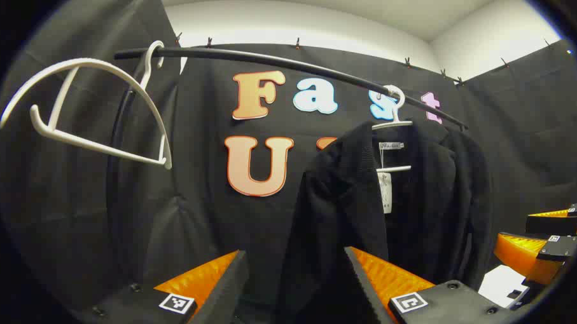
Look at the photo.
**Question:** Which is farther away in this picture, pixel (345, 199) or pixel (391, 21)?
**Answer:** pixel (391, 21)

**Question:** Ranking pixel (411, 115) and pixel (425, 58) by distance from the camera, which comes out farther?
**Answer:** pixel (425, 58)

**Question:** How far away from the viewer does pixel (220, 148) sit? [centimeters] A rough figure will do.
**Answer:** 96 cm

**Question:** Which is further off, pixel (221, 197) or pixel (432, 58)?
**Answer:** pixel (432, 58)

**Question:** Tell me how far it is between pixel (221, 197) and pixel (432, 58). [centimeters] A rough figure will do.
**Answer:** 280 cm

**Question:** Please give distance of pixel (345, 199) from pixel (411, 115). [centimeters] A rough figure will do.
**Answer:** 95 cm

